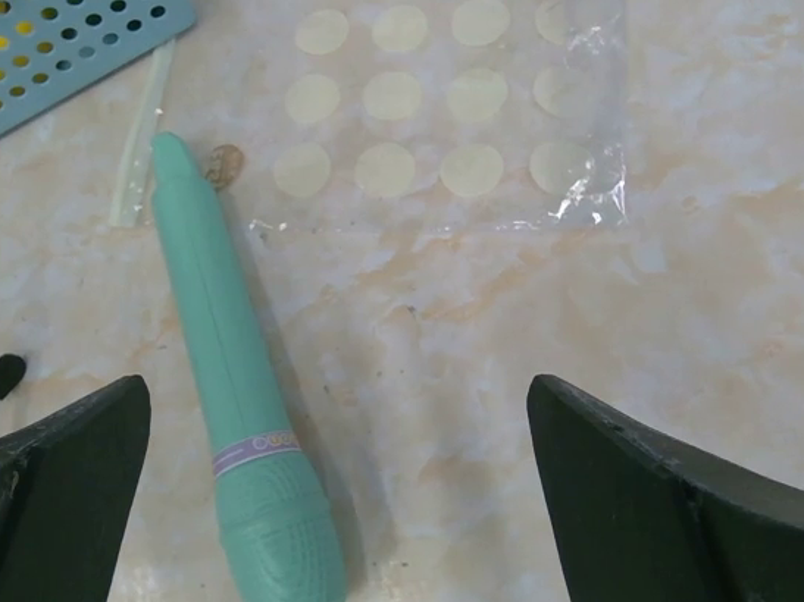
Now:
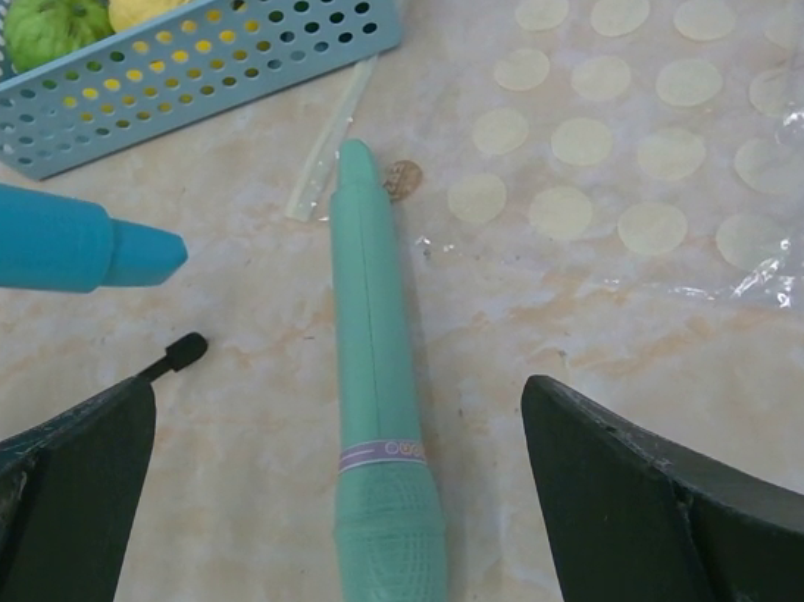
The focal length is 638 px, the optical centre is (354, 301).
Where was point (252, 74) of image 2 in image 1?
[41, 79]
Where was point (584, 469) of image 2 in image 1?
on the gripper
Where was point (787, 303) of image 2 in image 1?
[600, 218]
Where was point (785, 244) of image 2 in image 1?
[589, 164]
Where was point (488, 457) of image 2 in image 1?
[361, 426]
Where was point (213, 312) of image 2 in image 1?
[55, 341]
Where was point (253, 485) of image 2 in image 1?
[134, 511]
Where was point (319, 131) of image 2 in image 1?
[129, 129]
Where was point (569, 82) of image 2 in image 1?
[370, 38]
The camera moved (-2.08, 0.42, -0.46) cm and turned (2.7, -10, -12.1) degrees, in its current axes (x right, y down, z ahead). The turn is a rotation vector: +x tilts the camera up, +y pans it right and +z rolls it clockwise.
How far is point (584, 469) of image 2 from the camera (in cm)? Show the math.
Match in image 1: it moves with the camera, so can't triangulate
Depth by eye ≈ 11.2 cm
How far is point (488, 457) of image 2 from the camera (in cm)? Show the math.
Match in image 1: (361, 426)
Lens distortion: small
Without the rotation = (361, 426) rotated by (-2.7, 10, 12.1) degrees = (443, 470)
Shift in x = 443 − 488 = -45 px
Pixels from centre = 443 − 354 = 89 px
Depth = (focal length × move right − pixels from centre × move ahead) / shift = (638 × (-2.08) − 89 × (-0.46)) / (-45) = (-1327.04 − (-40.94)) / (-45) = -1286.1 / (-45) = 28.6 cm
